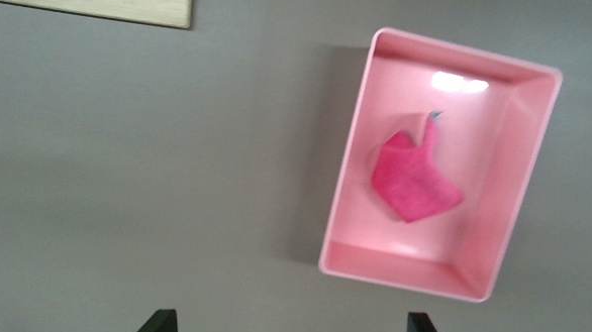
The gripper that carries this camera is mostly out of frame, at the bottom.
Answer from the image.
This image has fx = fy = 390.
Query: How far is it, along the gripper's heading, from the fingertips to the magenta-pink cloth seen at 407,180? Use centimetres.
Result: 37.3 cm
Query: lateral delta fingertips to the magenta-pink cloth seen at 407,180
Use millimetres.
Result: right 131 mm
